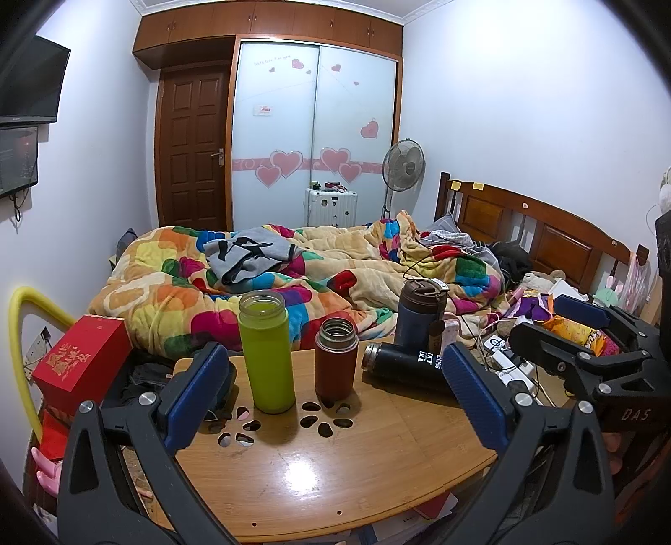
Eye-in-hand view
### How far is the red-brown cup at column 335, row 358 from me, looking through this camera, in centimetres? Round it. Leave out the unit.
33

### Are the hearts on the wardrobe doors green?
No, the hearts on the wardrobe doors are pink.

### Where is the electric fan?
The fan is next to the sliding wardrobe, behind the bed.

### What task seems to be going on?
The gripper seems to be handling or arranging bottles on a wooden table.

